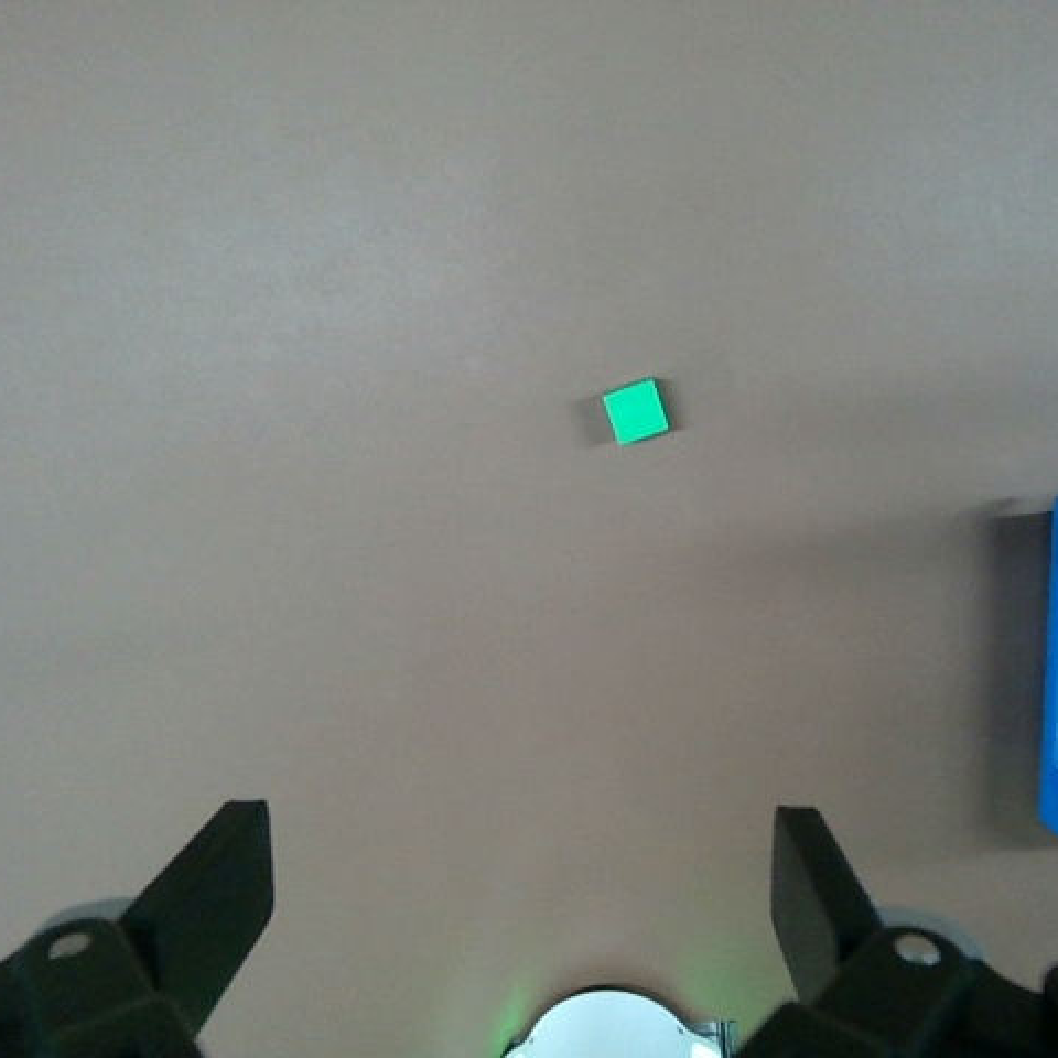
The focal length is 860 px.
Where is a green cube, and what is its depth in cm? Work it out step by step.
Pixel: (638, 406)
Edges: (609, 420), (662, 403)
Size in pixels = √((662 − 609)² + (420 − 403)²) = 56 px
Physical size ≈ 3.6 cm
Depth = focal length × physical size ÷ size in pixels = 860 × 3.6 ÷ 56 = 55.3 cm
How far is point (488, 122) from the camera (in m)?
0.548
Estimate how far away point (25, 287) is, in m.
0.577
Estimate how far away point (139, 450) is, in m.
0.598
